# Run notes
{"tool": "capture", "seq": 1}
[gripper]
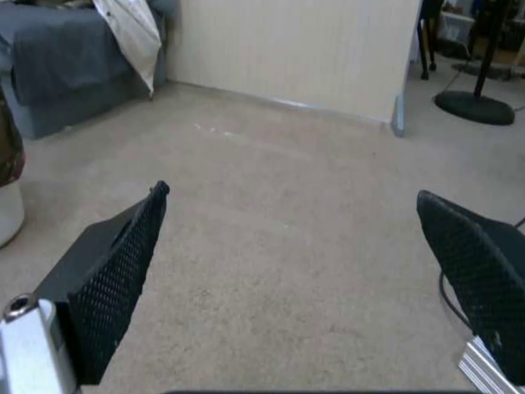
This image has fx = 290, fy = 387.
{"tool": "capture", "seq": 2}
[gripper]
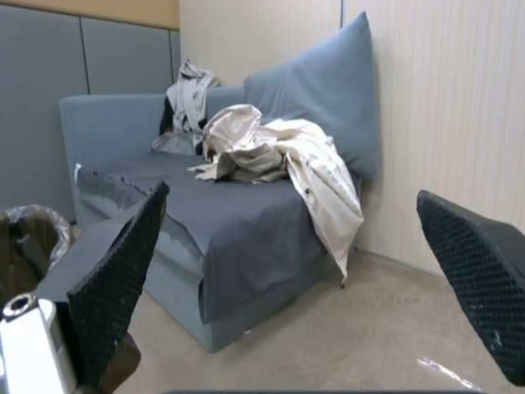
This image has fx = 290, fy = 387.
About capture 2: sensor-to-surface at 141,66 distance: 1860 millimeters
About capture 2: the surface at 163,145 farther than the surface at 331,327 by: 878 millimeters
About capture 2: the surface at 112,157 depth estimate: 1644 millimeters
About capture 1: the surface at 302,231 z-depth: 699 millimeters
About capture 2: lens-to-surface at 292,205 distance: 842 millimeters
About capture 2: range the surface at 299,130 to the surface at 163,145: 940 millimeters
